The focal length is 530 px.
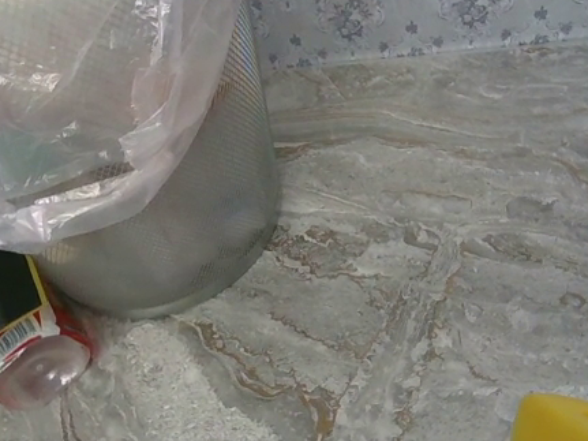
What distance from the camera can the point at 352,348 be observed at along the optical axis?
0.361m

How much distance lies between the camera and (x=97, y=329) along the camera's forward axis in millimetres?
399

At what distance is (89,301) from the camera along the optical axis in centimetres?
38.9

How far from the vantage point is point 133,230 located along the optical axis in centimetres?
31.0

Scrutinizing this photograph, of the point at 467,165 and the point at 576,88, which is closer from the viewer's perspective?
the point at 467,165

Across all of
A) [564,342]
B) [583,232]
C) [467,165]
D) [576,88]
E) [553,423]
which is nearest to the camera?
[553,423]

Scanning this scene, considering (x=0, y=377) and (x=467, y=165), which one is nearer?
(x=0, y=377)

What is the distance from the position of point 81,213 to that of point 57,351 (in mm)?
156

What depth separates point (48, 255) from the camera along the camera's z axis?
12.85 inches

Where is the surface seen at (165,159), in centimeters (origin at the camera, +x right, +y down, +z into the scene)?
(-6.1, -2.9, 24.9)

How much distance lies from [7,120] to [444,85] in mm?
400

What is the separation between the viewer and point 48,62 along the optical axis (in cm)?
19.5

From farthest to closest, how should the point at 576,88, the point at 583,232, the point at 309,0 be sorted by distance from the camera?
the point at 309,0
the point at 576,88
the point at 583,232

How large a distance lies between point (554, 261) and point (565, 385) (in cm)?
8.7

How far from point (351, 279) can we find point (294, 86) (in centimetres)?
23.1

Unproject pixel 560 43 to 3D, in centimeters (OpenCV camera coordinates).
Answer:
(25.2, -16.9, 52.9)

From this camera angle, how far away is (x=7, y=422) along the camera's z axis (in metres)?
0.363

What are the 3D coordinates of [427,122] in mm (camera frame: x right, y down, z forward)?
(115, -86, 476)

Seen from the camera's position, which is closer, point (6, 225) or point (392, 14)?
point (6, 225)

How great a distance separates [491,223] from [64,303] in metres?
0.336

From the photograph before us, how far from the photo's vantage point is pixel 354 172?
0.454m

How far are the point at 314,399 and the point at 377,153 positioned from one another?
0.217 meters

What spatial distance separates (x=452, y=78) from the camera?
504 mm
